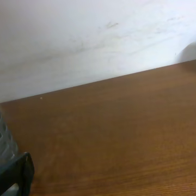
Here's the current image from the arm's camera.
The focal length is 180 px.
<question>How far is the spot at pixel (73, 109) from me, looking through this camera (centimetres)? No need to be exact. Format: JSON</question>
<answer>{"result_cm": 52}</answer>
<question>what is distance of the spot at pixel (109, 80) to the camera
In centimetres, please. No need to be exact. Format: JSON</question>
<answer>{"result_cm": 63}</answer>
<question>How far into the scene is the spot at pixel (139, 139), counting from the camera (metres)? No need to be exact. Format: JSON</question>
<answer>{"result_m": 0.34}</answer>
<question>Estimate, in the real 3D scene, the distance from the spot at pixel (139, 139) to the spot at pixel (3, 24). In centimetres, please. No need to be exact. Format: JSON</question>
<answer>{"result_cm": 56}</answer>
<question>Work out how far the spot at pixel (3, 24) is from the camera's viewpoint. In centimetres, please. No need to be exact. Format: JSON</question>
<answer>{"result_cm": 61}</answer>
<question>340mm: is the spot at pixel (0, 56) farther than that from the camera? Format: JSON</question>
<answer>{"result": true}</answer>
